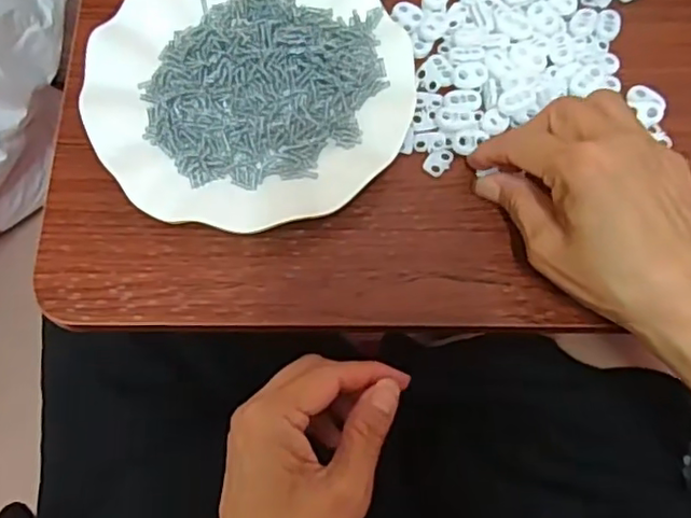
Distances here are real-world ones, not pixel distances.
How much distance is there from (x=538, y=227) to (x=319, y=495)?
166mm

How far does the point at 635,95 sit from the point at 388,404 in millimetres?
236

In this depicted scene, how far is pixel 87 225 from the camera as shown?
0.353 metres

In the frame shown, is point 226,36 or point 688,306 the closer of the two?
point 688,306

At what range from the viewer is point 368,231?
1.225 ft

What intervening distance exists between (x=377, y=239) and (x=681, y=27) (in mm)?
243

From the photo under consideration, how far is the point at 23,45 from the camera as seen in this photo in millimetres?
664

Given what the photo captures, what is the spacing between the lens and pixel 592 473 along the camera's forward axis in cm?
41.3

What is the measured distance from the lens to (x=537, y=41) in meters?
0.398

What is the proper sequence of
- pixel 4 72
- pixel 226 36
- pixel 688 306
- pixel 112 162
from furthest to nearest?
pixel 4 72
pixel 226 36
pixel 112 162
pixel 688 306

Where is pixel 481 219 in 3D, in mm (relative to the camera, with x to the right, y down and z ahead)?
(76, -23, 374)

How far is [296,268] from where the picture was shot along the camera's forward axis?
0.355m

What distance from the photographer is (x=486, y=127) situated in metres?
0.383

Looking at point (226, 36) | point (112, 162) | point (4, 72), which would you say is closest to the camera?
point (112, 162)

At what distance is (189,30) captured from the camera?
1.274 ft

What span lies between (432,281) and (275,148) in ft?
0.379

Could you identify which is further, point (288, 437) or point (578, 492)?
point (578, 492)

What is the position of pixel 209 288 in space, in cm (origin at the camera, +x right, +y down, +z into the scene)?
(-7.3, 1.5, 35.0)

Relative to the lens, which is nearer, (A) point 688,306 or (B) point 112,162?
(A) point 688,306

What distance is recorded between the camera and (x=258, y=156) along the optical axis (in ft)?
1.204

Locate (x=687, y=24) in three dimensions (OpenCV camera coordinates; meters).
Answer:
(0.217, -0.150, 0.427)

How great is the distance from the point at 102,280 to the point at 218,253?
63 mm

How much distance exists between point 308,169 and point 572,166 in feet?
0.451
